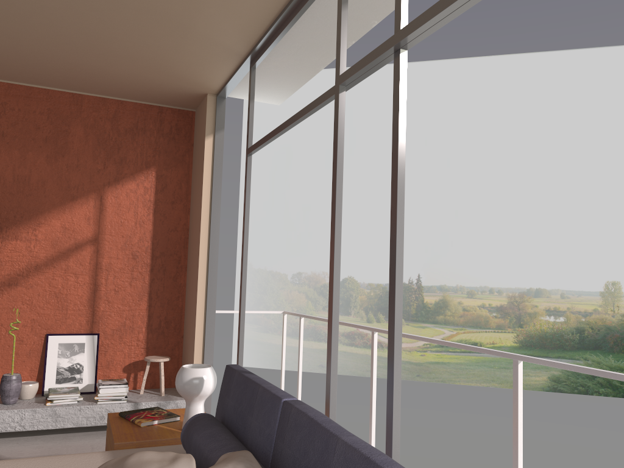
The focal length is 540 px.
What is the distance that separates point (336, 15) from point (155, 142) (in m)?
2.68

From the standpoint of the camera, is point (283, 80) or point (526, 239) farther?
point (526, 239)

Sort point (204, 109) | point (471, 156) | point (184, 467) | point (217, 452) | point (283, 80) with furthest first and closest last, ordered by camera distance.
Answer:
point (471, 156), point (204, 109), point (283, 80), point (217, 452), point (184, 467)

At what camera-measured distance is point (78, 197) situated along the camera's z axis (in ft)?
17.1

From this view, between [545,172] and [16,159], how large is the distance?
751 inches

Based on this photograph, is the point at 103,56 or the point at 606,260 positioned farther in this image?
the point at 606,260

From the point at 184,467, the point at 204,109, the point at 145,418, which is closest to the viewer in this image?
the point at 184,467

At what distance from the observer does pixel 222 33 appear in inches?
154

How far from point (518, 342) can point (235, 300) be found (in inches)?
450

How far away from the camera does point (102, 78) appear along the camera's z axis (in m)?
4.91

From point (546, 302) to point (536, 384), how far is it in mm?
2977

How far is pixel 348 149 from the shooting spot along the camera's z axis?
73.4ft

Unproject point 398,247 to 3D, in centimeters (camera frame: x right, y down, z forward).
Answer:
(35, 6, 219)

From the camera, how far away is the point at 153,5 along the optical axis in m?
3.54

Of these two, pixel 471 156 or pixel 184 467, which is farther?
pixel 471 156

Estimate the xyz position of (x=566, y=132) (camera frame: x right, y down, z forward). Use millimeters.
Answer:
(9461, -3773, 20097)

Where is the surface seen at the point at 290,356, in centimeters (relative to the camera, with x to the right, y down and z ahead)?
(-87, 503, 2227)

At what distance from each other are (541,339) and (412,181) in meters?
7.59

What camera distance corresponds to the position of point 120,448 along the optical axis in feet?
8.81

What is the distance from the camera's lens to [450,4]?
6.20 feet

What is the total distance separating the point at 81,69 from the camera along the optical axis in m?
4.69

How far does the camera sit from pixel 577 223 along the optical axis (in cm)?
1971

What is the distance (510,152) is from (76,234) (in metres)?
18.5
